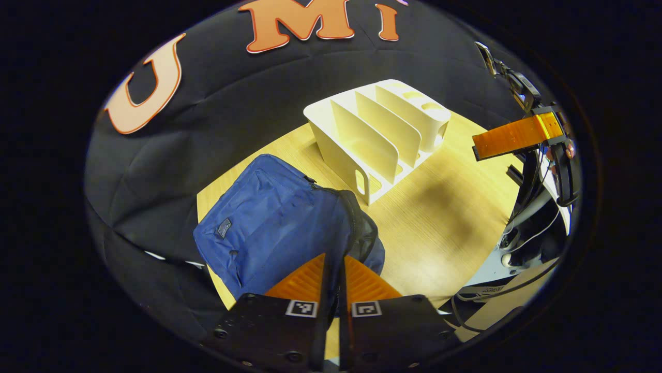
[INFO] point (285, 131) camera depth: 607 mm
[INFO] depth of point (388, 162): 361 mm
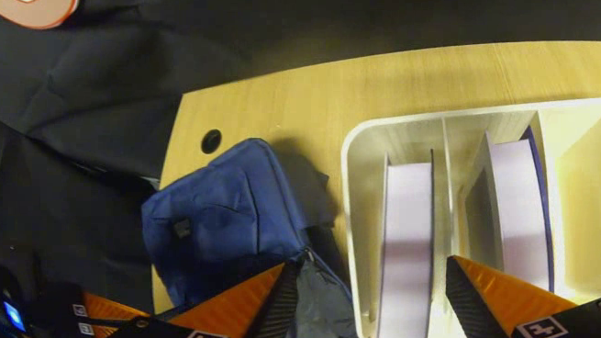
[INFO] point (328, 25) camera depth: 367 mm
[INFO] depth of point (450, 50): 386 mm
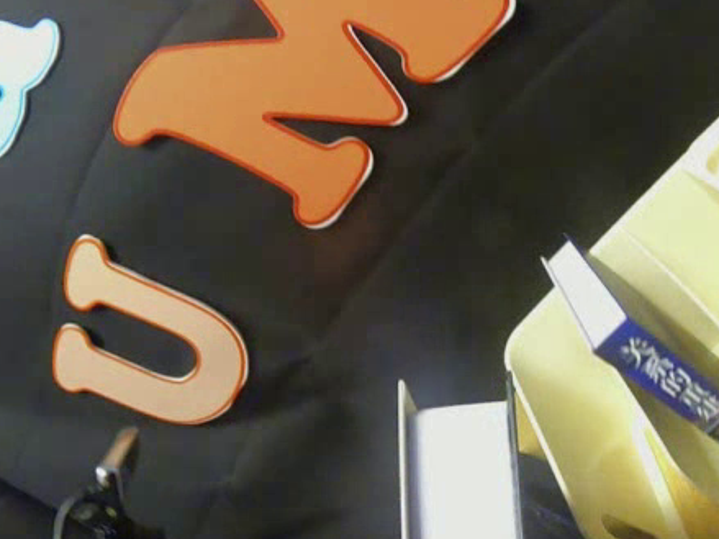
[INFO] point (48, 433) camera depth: 704 mm
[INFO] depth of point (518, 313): 656 mm
